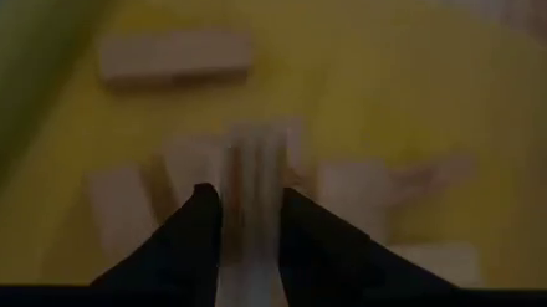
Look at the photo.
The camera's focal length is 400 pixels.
Does moving the tan wooden block near 127,225 to the image centre require decreasing its x-coordinate?
=> no
In the camera's view, shifting the gripper which way, left or right, would narrow the sideways gap to the tan wooden block near 127,225?
=> left
After turning this image 90 degrees to the left, is the pale wooden block near 168,57 in the top or bottom half?
=> bottom
Nudging the pale wooden block near 168,57 so it sits further from the image's vertical centre line means moving it which way, right or left?
=> left
